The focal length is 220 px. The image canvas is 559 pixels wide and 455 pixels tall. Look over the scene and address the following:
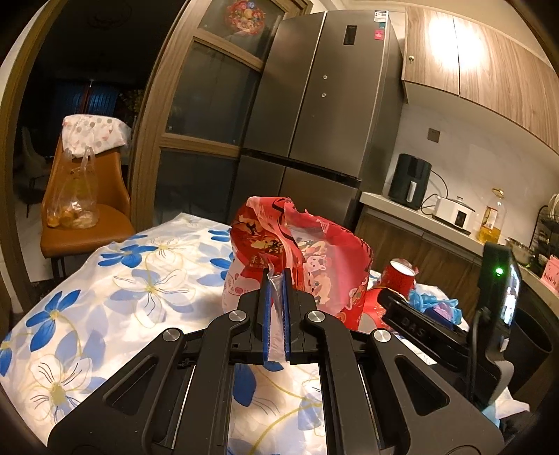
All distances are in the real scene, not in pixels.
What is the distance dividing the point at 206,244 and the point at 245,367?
258 mm

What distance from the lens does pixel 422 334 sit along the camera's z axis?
0.376 ft

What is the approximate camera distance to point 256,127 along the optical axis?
1.101 m

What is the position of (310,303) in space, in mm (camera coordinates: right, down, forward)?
(15, 36, 90)

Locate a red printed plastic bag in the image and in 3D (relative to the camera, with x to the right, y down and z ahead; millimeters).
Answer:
(314, 259), at (24, 24, 136)

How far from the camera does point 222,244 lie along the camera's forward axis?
1.321 ft

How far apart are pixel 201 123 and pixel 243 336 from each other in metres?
1.171

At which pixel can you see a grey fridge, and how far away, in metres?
[314,104], 0.873 metres

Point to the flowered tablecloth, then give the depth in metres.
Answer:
[122, 290], 0.193 metres

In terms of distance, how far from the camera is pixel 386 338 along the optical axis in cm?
6.1

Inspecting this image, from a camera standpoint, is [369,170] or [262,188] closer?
[369,170]

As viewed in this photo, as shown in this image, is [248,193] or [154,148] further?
[248,193]

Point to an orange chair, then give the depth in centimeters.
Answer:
(110, 183), 80.1 centimeters

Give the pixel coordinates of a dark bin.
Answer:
(534, 336)

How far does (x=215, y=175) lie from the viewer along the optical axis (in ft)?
3.946

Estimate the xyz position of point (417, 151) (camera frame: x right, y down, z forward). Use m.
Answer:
(0.952, -0.482, 1.162)

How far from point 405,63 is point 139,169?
156.0 cm

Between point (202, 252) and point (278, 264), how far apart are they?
257 mm

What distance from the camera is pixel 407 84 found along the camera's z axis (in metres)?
0.878

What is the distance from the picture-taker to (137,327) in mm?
156

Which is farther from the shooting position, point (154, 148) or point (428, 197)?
point (428, 197)

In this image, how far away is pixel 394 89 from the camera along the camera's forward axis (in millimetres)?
871
